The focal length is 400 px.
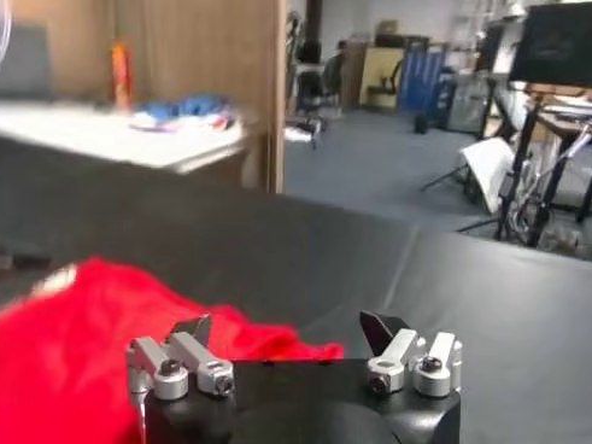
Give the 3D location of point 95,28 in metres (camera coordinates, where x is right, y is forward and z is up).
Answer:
(-0.798, 1.531, 0.770)

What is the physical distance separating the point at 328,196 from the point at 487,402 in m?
2.859

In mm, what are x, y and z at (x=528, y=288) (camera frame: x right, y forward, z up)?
(251, 445, -73)

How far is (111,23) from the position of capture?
155.4 cm

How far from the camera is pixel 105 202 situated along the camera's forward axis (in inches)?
22.83

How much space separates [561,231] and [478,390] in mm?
2781

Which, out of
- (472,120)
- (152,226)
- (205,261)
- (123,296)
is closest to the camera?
(123,296)

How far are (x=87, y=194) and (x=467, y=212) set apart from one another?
2851 millimetres

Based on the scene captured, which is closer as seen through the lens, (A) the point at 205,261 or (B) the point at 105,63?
(A) the point at 205,261

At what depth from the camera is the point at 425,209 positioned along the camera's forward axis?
298.2 cm

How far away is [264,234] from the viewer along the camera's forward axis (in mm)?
519

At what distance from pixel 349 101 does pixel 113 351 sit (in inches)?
296.18

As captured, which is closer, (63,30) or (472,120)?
(63,30)

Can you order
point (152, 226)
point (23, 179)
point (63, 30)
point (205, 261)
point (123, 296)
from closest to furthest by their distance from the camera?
point (123, 296) < point (205, 261) < point (152, 226) < point (23, 179) < point (63, 30)

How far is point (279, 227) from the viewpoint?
0.542 metres

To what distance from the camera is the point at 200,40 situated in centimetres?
146.8

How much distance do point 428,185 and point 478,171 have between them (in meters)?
0.509

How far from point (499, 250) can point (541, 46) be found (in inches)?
69.75

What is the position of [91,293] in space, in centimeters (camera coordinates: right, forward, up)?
(-15.5, 28.7, -5.4)

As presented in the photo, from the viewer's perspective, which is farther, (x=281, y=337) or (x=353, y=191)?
(x=353, y=191)

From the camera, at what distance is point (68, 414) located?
21.8 centimetres

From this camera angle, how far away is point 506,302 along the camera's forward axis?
16.49 inches

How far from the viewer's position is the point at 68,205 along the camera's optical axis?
55.4 centimetres
